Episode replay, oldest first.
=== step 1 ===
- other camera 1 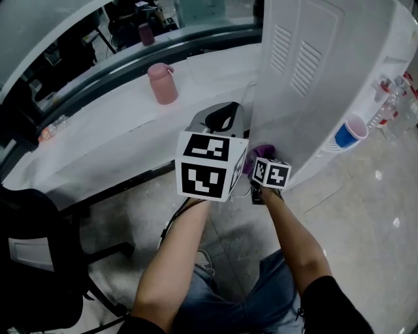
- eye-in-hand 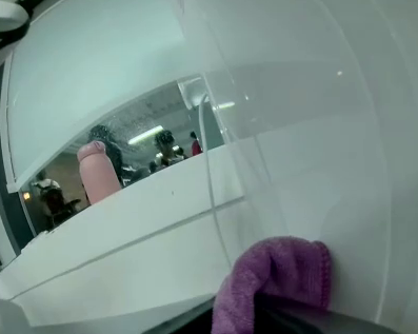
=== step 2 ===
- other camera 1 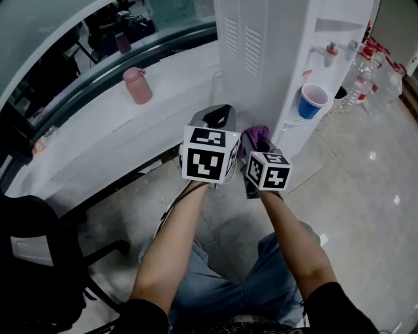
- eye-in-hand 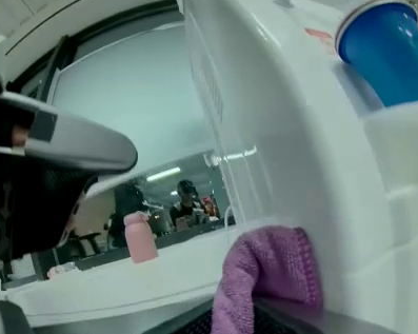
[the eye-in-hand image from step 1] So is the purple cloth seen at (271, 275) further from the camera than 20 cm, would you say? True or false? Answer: false
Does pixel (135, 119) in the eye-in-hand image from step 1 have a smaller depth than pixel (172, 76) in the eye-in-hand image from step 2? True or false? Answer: true
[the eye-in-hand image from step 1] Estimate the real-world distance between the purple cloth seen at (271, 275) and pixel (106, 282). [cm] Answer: 34.5 cm
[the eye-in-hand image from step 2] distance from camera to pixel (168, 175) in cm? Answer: 89.5 cm
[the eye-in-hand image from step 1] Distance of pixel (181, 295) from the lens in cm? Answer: 23.6 cm
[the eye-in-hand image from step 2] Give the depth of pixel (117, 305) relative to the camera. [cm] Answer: 30.3 cm
